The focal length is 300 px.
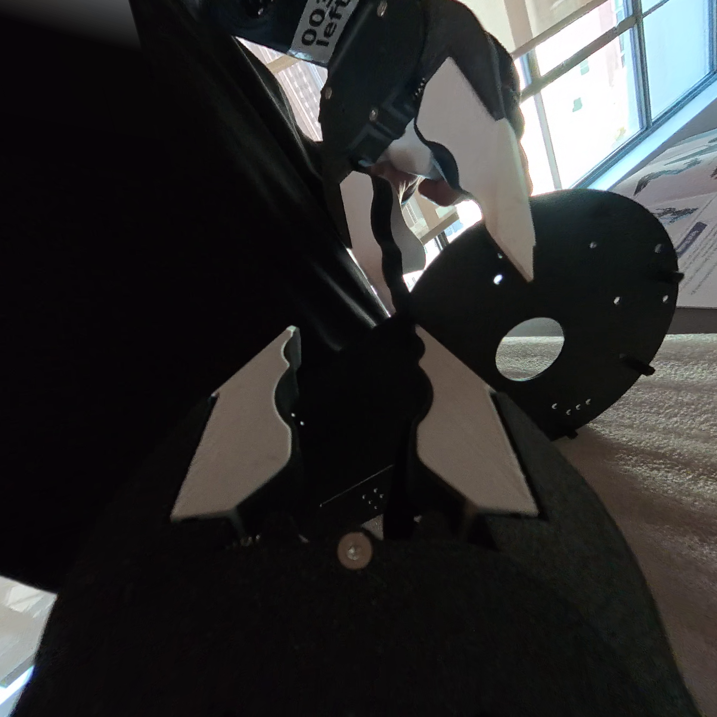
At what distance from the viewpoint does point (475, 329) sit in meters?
0.160

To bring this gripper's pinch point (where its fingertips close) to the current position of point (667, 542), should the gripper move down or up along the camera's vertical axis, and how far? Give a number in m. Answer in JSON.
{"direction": "down", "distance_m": 0.101}

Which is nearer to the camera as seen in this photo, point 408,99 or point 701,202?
point 408,99

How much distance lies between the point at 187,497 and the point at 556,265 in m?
0.174

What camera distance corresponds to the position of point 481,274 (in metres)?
0.146

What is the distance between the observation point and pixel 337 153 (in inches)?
6.91

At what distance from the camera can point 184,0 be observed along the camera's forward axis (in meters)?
0.114

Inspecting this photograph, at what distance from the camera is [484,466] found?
0.230ft

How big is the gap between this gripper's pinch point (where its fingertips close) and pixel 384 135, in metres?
0.107

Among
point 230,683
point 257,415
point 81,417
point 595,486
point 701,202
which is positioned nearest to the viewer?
point 230,683

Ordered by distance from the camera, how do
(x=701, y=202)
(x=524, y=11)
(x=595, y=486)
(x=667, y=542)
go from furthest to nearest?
(x=524, y=11)
(x=701, y=202)
(x=595, y=486)
(x=667, y=542)

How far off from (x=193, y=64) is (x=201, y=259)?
6.69 inches

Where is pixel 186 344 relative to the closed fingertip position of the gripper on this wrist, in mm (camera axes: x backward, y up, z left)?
(-91, -4, 138)

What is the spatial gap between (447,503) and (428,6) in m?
0.196

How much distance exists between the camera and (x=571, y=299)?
157 mm

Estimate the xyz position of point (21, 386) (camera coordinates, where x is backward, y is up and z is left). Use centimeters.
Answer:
(-18.8, -1.8, 21.0)

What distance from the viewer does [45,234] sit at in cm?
18.1

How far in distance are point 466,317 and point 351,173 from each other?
4.09 inches

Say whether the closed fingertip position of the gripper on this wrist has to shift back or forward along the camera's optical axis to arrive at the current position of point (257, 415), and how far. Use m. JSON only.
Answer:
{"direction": "back", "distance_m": 0.068}

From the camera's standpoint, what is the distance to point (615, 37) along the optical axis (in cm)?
237.2

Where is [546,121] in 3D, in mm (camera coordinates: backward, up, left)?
(-2257, 1781, -1411)

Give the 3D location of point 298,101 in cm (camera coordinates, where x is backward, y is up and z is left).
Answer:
(-175.5, 150.0, 35.2)

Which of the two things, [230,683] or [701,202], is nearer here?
[230,683]

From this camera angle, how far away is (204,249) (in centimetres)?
24.9

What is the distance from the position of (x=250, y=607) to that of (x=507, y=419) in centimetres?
7.2

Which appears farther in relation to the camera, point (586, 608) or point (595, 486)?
point (595, 486)

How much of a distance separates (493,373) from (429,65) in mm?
152
